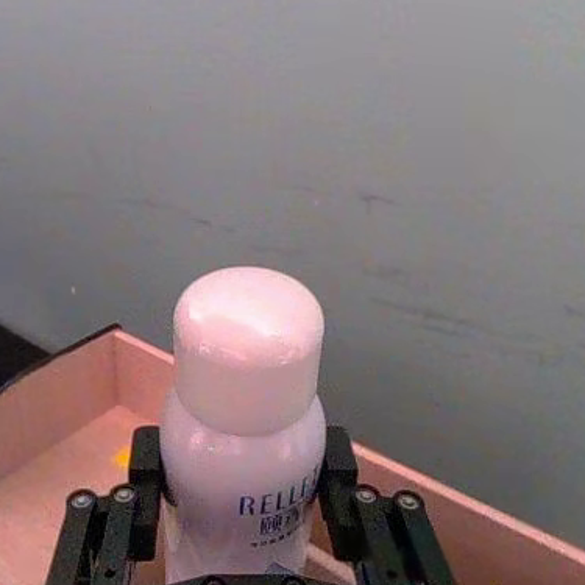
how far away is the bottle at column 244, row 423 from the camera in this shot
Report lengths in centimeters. 13.2
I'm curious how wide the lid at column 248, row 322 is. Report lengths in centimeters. 3.1
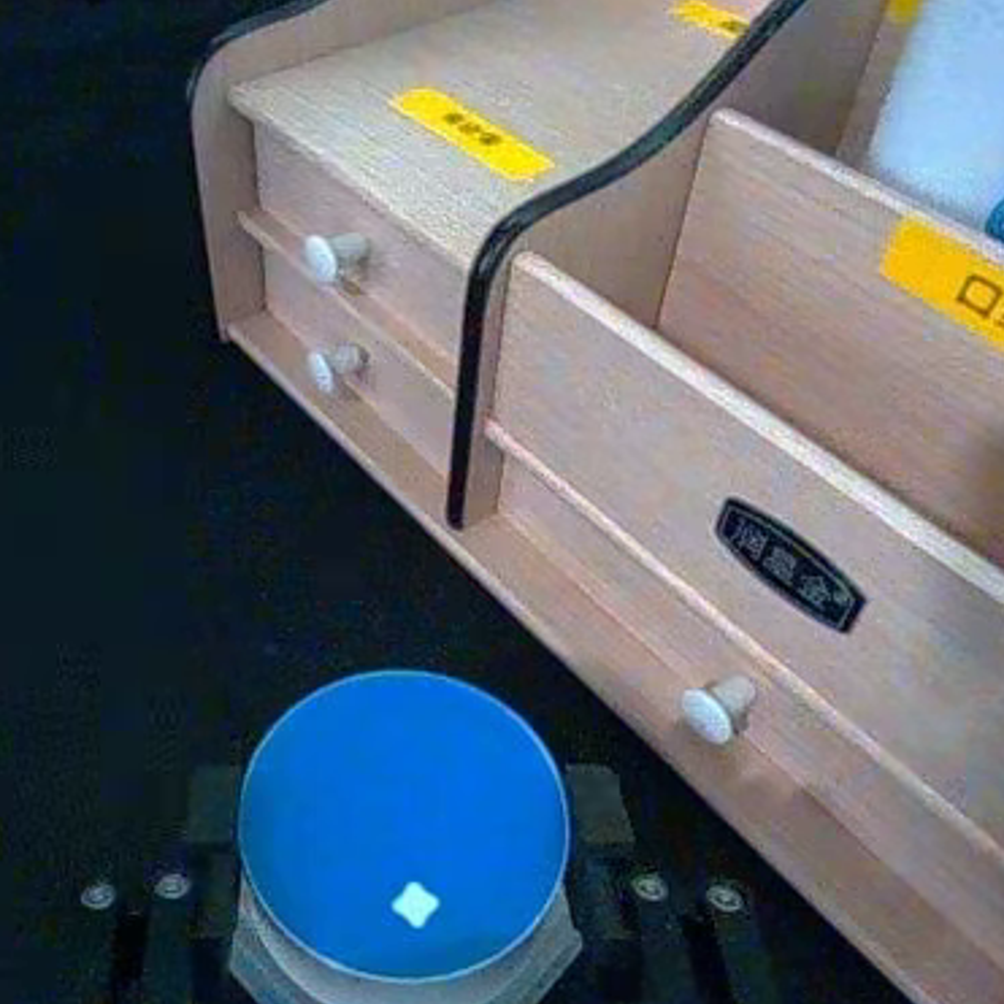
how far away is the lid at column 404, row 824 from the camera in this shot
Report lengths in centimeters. 15.3
